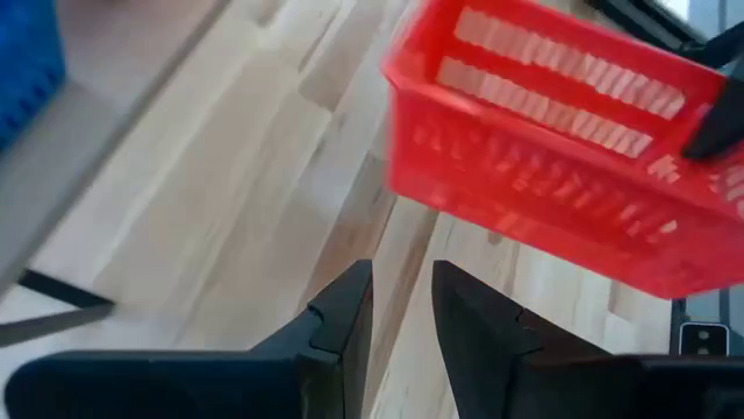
Would you need to slide right to line up with the blue basket @ (31, 59)? Reply YES or NO.

NO

Find the distance between the blue basket @ (31, 59) and the camera. (in inches) Tell me briefly.

The blue basket @ (31, 59) sits about 4.8 in away.

In the eye-in-hand camera, how far vertically is the blue basket @ (31, 59) from the gripper's approach line in inches? Tell me briefly.

Offset is 2.4 in up.

